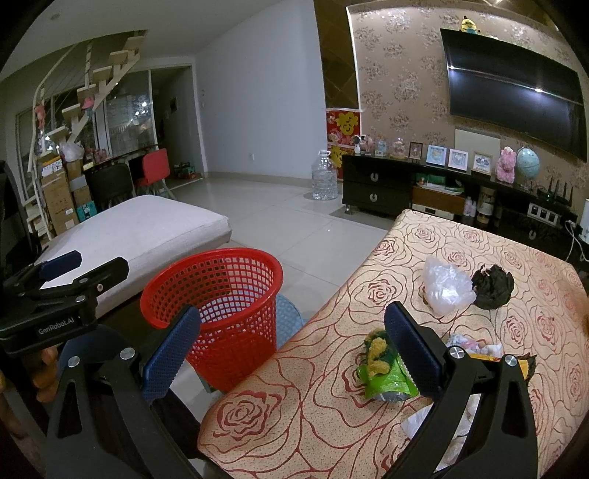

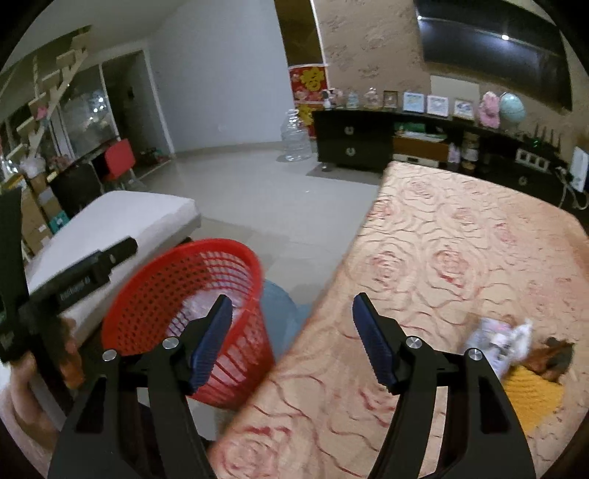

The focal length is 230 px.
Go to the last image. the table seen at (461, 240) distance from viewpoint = 0.29 meters
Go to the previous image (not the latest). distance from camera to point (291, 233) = 1.44 meters
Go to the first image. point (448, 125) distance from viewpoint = 1.19 meters
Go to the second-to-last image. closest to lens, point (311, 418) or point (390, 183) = Point (311, 418)
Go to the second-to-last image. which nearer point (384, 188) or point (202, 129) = Point (384, 188)
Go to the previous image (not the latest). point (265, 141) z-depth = 2.44 meters
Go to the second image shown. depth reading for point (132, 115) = 3.05 meters
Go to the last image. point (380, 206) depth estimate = 0.39 meters
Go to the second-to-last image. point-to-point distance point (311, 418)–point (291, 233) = 1.29 meters
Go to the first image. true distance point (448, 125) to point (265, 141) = 1.93 meters
